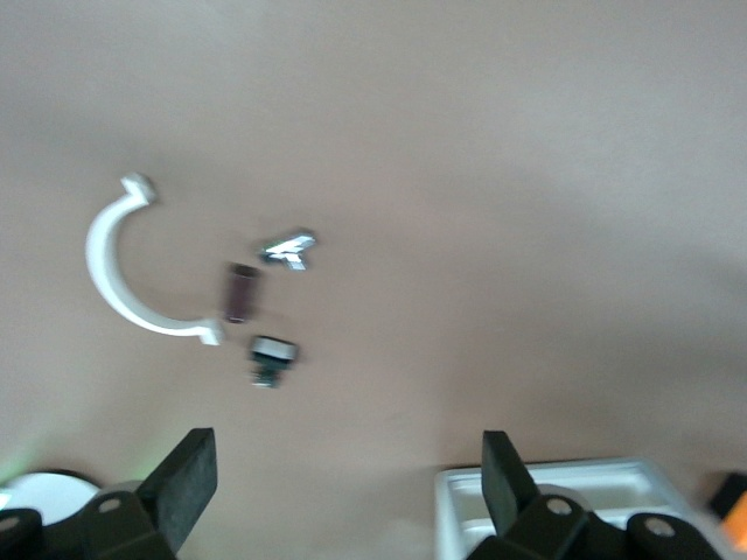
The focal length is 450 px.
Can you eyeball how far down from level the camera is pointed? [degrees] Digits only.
68
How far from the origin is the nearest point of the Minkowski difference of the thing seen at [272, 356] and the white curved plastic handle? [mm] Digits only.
34
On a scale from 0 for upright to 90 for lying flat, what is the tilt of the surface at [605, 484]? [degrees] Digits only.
63
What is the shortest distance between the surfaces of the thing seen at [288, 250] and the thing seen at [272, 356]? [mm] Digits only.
93
